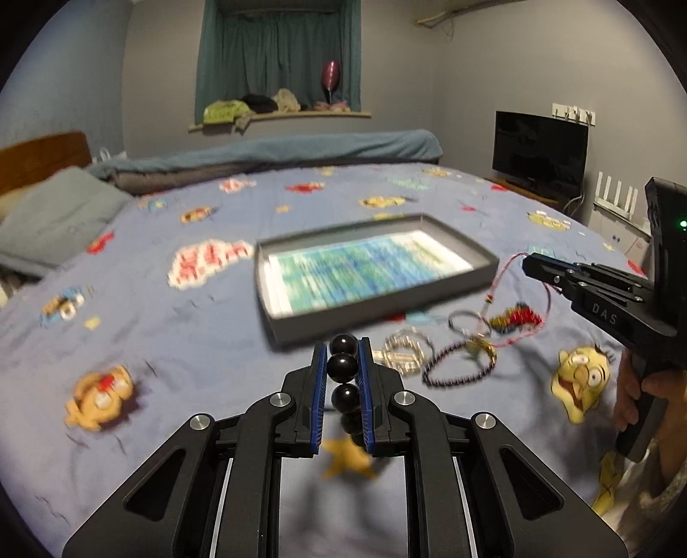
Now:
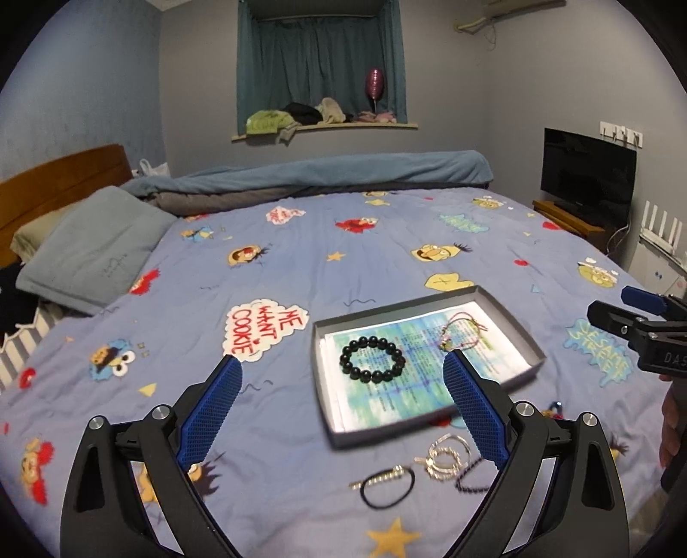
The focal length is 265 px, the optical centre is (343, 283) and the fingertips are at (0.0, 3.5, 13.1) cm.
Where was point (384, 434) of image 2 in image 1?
[329, 329]
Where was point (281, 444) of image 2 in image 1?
[218, 348]
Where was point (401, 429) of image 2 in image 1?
[349, 324]
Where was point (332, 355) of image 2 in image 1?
[275, 269]
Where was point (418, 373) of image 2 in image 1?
[364, 279]
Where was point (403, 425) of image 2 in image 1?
[349, 314]
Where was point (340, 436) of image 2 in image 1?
[278, 325]
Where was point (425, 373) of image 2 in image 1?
[371, 279]
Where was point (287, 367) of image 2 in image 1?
[230, 285]
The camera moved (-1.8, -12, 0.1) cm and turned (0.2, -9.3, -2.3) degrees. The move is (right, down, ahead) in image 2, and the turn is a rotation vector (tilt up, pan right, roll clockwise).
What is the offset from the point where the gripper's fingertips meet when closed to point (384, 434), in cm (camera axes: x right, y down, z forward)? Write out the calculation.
In image 1: (329, 329)
Lens distortion: too large to triangulate
Depth: about 25.0 cm
Right of the camera: about 4.4 cm
Down from the camera: about 16.2 cm
From the fingertips = (right, down, depth) - fingertips = (4.4, 16.2, 25.0) - (0.0, 3.5, 13.1) = (4.4, 12.7, 11.9) cm
Between the fingers? no
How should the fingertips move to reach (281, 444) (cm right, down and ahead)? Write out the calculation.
In image 1: (218, 348)
Lens distortion: too large to triangulate
Depth: about 25.6 cm
Right of the camera: about -7.0 cm
Down from the camera: about 18.4 cm
From the fingertips = (right, down, depth) - fingertips = (-7.0, 18.4, 25.6) - (0.0, 3.5, 13.1) = (-7.0, 14.9, 12.5) cm
Between the fingers? no
